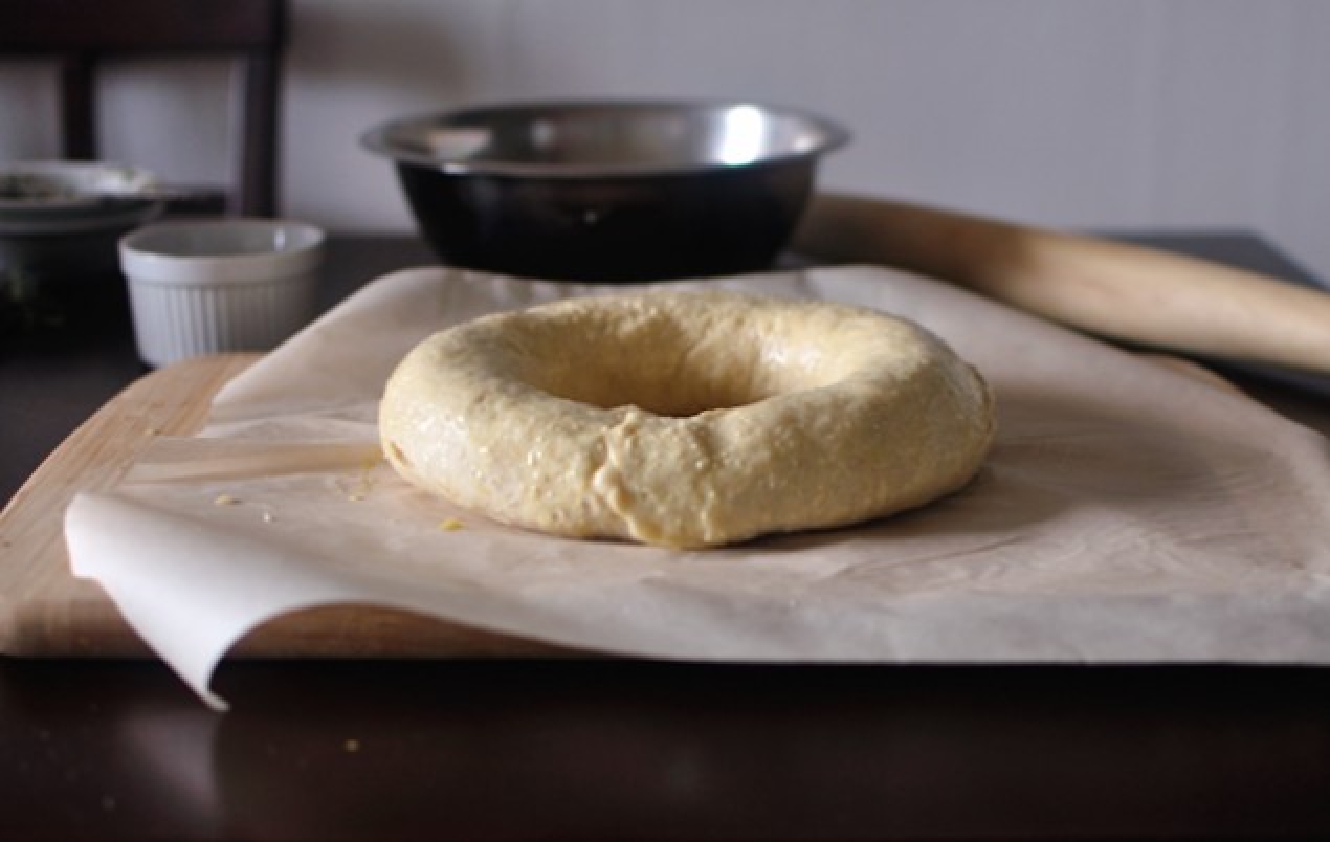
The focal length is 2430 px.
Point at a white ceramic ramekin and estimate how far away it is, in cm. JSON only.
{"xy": [218, 285], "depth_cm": 123.7}
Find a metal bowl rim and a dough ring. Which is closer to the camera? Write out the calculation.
Metal bowl rim: pixel (595, 170), depth ≈ 121.8 cm
Dough ring: pixel (685, 417), depth ≈ 107.6 cm
Depths: 107.6 < 121.8
Closer: dough ring
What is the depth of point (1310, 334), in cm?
117.8
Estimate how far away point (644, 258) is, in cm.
126.1
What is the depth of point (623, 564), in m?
0.97
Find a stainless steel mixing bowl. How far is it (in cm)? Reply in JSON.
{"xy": [610, 185], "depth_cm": 122.7}
